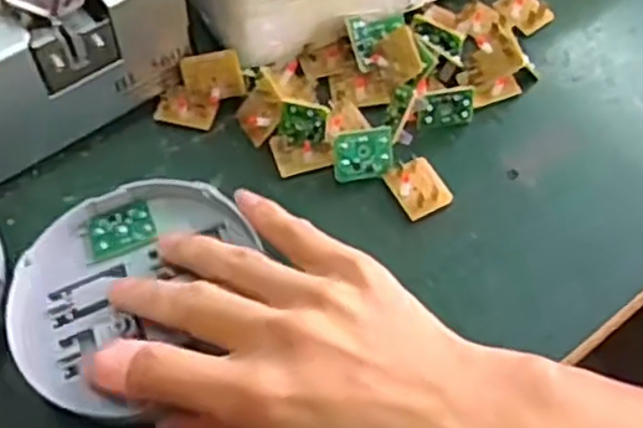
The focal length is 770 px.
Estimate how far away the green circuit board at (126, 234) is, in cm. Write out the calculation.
Opposite edges: (89, 242), (153, 218)
Physical size: about 3.1 cm
Size in pixels = sqrt((153 - 89)^2 + (242 - 218)^2) = 68 px
Depth = focal length * physical size / size in pixels = 770 * 3.1 / 68 = 35.1 cm
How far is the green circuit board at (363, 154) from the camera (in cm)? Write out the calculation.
Opposite edges: (332, 154), (393, 154)
Physical size: about 3.0 cm
Size in pixels = 393 - 332 = 61 px
Depth = focal length * physical size / size in pixels = 770 * 3.0 / 61 = 37.9 cm
